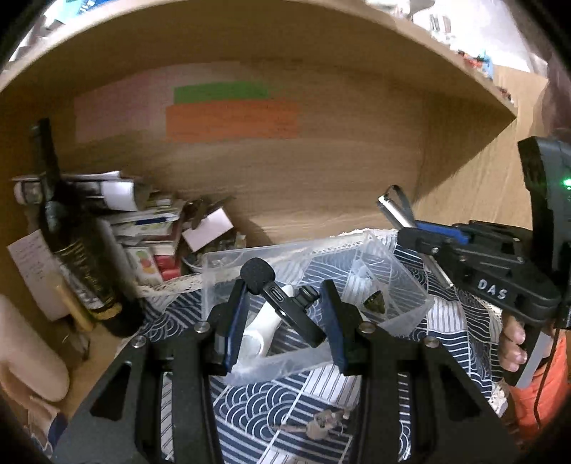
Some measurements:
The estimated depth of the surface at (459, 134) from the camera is 0.301 meters.
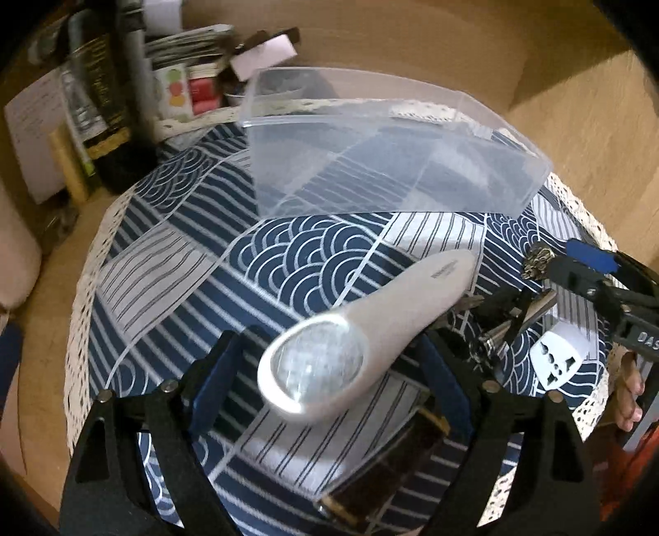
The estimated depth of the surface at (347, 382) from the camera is 0.084 meters.
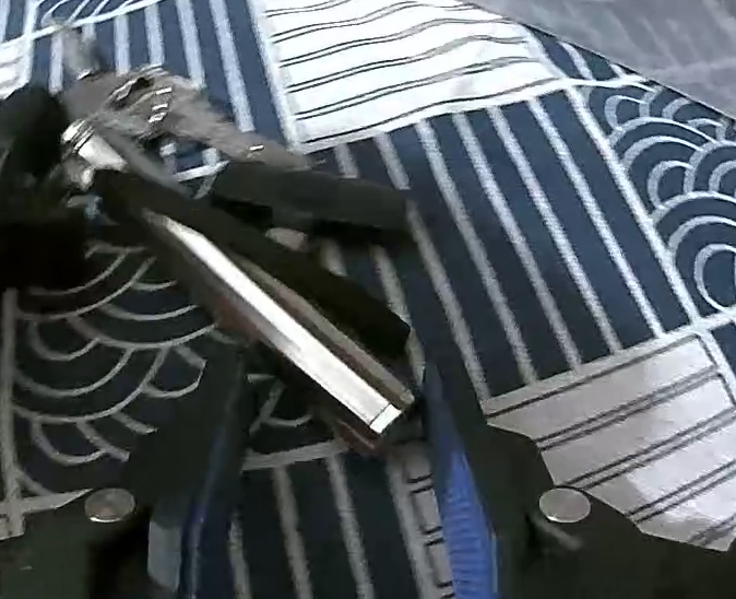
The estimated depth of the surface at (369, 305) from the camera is 0.128 meters.
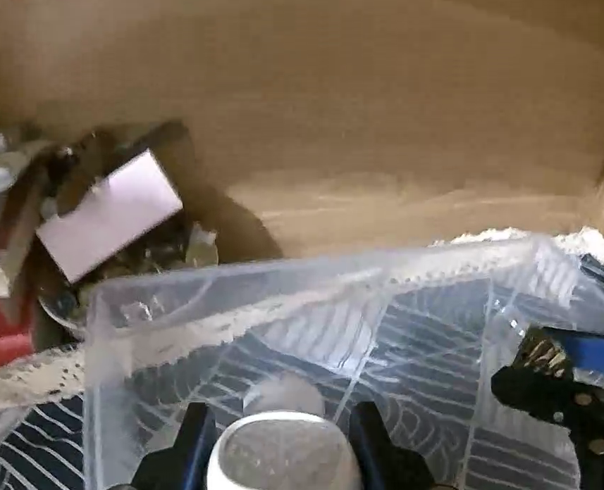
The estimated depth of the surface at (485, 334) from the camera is 0.270 meters.
